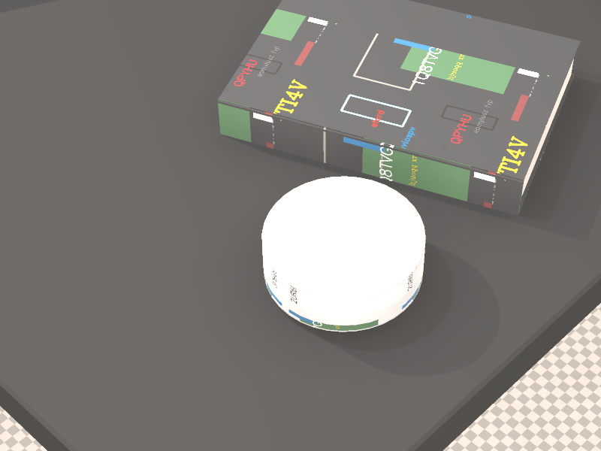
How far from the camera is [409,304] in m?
0.718

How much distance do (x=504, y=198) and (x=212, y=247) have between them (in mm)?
163

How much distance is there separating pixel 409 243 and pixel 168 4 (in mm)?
280

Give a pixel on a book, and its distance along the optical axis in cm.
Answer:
[404, 95], 79.2 cm

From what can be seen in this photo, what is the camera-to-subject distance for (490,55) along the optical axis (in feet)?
2.667

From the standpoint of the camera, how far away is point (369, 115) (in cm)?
78.1

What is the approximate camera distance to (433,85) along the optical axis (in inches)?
31.37

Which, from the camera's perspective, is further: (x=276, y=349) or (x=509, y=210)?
(x=509, y=210)

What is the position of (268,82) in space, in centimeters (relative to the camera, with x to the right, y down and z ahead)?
(-1.9, -8.3, 80.1)

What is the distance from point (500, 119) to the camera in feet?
2.549

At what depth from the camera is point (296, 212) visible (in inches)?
28.42

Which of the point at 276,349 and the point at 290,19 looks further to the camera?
the point at 290,19

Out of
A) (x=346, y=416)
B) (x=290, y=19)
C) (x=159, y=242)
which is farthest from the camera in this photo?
(x=290, y=19)

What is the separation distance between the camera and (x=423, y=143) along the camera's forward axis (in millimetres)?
765

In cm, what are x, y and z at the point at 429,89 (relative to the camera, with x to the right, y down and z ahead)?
(7.4, -7.9, 79.5)

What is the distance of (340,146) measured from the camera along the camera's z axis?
0.780 m

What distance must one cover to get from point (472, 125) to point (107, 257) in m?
0.216

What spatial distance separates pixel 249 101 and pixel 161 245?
101 mm
